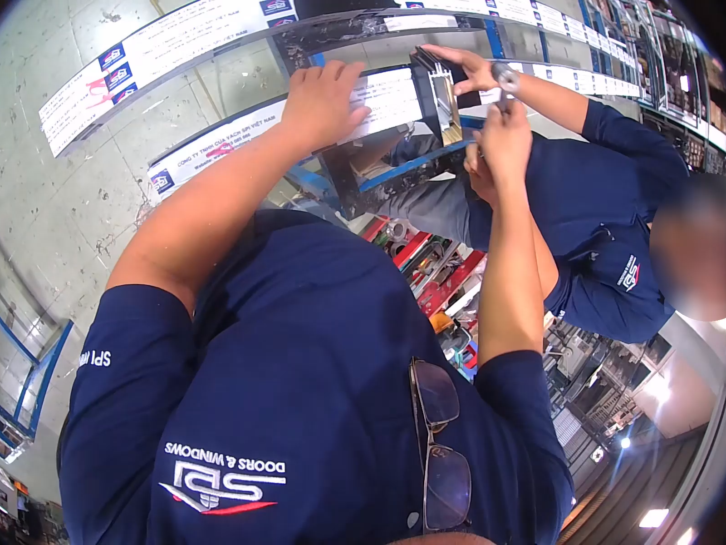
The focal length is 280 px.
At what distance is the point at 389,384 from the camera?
0.197m

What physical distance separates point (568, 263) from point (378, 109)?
497 millimetres

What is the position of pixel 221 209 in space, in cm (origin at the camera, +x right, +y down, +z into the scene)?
(-13.1, -6.0, 23.2)

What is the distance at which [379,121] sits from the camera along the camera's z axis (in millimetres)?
420

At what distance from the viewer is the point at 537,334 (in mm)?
327

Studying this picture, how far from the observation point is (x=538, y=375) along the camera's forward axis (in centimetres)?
27.9

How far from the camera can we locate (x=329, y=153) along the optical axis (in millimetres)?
481

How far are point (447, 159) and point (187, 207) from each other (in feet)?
1.848

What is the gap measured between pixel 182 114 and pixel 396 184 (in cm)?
99.1

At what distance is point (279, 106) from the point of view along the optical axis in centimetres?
34.3

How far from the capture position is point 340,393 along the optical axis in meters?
0.176

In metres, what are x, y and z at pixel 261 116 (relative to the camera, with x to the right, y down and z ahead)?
(-0.142, -0.226, 0.337)

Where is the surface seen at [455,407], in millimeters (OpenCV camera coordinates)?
(67, 94, 174)

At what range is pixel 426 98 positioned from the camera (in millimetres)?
417

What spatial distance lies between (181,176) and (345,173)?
11.53 inches

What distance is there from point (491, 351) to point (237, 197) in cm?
35.7

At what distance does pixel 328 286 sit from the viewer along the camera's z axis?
0.266 meters
